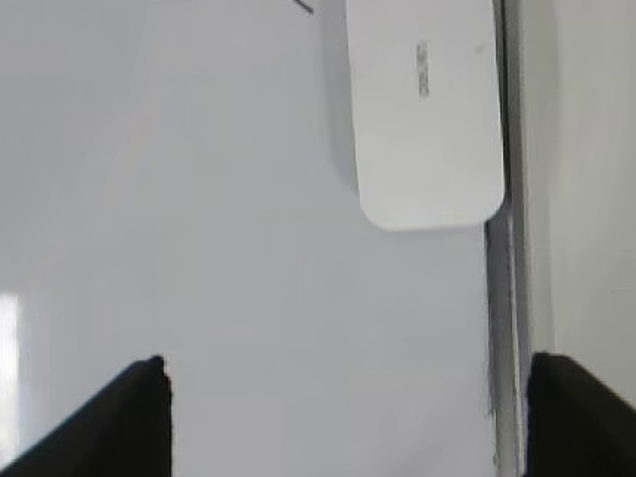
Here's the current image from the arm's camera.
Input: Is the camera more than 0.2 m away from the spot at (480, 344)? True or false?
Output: True.
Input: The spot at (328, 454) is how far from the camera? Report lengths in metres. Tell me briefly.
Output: Approximately 0.337 m.
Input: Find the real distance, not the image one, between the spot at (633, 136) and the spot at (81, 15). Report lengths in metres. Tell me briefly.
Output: Roughly 0.269 m.
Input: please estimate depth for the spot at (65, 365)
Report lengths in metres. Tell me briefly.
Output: It's roughly 0.360 m from the lens.
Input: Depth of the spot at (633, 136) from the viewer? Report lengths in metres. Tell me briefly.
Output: I'd estimate 0.326 m.
